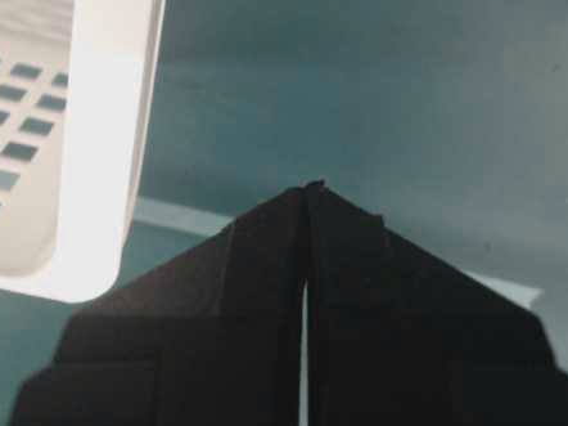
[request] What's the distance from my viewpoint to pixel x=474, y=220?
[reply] The camera is separated from pixel x=474, y=220 by 33.8 centimetres.
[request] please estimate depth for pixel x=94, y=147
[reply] In camera coordinates, pixel x=94, y=147 has a depth of 19.5 centimetres.
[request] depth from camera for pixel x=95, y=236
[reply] Along the camera's viewing axis, pixel x=95, y=236 is 21.0 centimetres out.
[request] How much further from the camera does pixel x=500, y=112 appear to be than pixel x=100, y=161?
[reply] Along the viewing axis, pixel x=500, y=112 lies beyond pixel x=100, y=161 by 11.5 centimetres.
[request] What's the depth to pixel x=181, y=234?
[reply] Pixel x=181, y=234 lies at roughly 35.5 centimetres from the camera.
